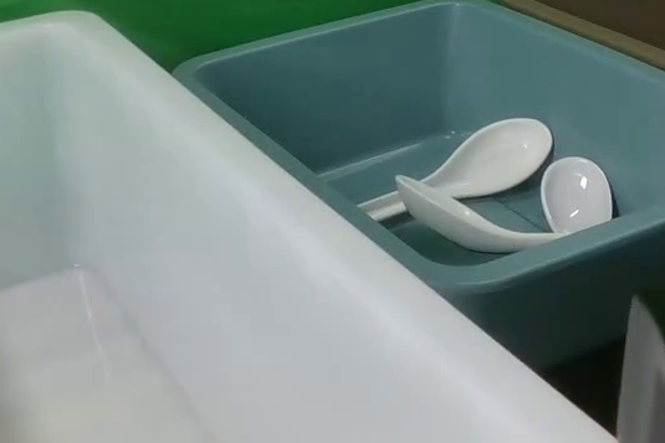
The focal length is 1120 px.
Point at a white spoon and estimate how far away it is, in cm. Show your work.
Location: (574, 187)
Opposite edges: (542, 202), (608, 183)
Apparent size = sqrt((608 - 542)^2 + (202 - 183)^2) = 69 px
Real size ≈ 3.8 cm
Distance from the camera = focal length * real size / apparent size = 1120 * 3.8 / 69 = 61.7 cm
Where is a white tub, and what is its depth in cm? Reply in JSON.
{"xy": [199, 355], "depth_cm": 48.7}
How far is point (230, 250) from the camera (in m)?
0.434
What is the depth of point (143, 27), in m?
0.674
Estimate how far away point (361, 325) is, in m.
0.346
